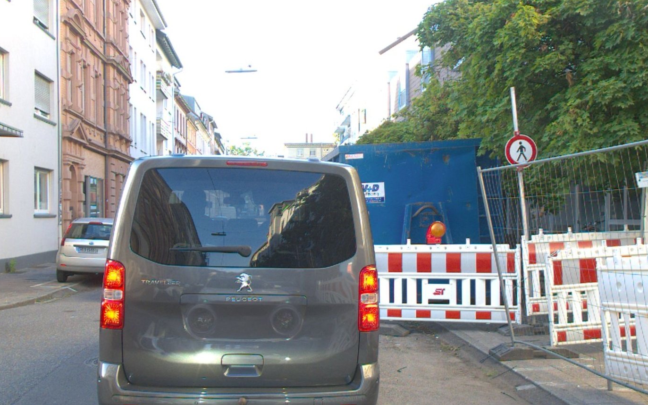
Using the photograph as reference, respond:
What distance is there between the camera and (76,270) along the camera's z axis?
17147 millimetres

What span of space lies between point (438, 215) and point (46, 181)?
56.3 feet

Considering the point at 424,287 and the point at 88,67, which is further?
the point at 88,67

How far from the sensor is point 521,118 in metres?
12.0

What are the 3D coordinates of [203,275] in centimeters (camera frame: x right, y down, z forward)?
(-73, 42, 461)

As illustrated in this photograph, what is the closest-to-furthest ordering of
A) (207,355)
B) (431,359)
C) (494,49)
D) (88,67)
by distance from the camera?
(207,355) → (431,359) → (494,49) → (88,67)

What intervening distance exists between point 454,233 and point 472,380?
4.60 metres

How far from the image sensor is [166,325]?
15.1 ft

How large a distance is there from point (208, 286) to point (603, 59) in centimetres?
664

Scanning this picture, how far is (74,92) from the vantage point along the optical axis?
27.6 m

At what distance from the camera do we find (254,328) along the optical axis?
4.65m

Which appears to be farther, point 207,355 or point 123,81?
point 123,81

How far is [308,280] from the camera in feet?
15.5

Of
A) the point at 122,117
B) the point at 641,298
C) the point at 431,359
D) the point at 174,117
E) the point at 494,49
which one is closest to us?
the point at 641,298

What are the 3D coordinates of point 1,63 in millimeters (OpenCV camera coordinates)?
(-8743, -3600, 20597)

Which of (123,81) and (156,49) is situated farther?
(156,49)

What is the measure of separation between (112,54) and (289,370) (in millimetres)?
31191

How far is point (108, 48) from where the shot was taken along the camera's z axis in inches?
1301

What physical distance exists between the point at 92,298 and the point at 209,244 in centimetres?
1100

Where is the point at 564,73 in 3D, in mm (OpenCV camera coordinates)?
(3627, -1847, 11579)

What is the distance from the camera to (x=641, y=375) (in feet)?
20.5

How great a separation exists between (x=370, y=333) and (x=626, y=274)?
2.75m

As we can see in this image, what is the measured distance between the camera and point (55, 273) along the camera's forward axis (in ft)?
66.6
